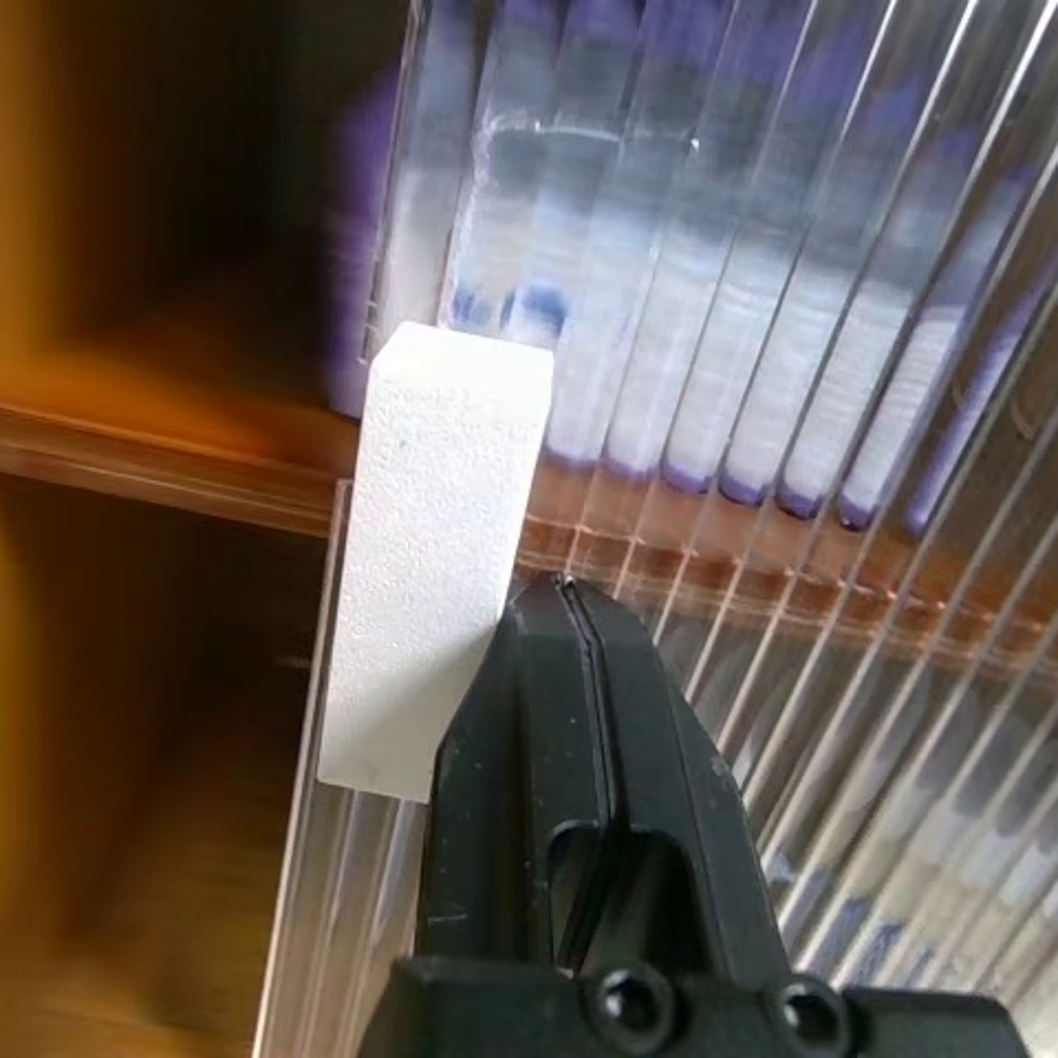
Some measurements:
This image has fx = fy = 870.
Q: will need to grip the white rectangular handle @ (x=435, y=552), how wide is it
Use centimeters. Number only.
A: 1.9
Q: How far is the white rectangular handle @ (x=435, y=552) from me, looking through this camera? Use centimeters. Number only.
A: 9.4
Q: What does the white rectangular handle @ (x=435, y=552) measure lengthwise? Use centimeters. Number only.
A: 5.9
